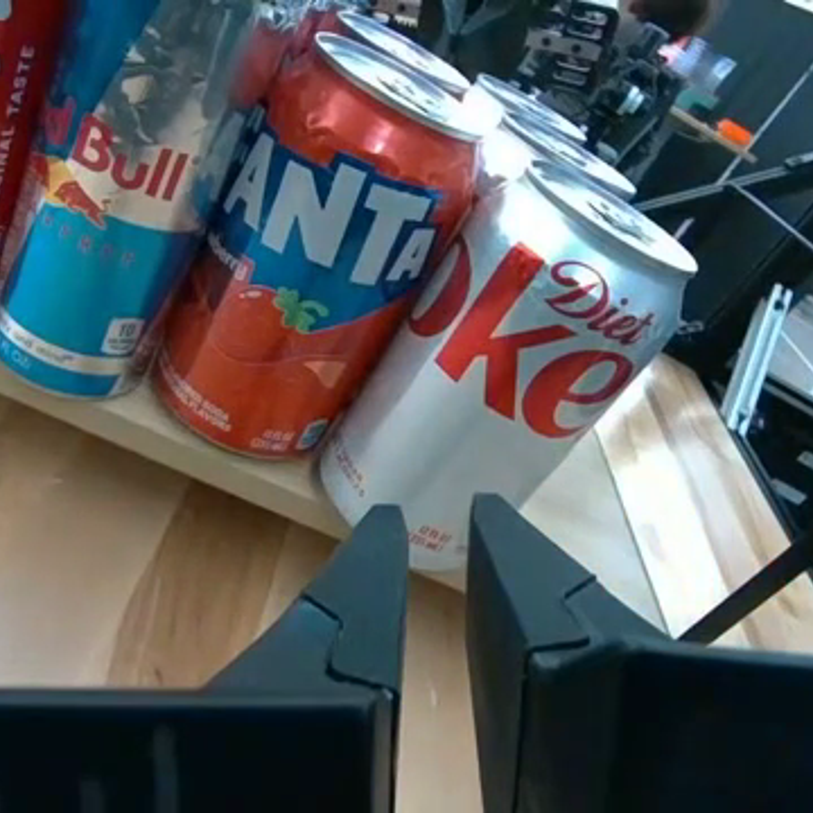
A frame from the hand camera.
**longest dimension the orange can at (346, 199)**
Along its longest axis, the orange can at (346, 199) measures 0.129 m.

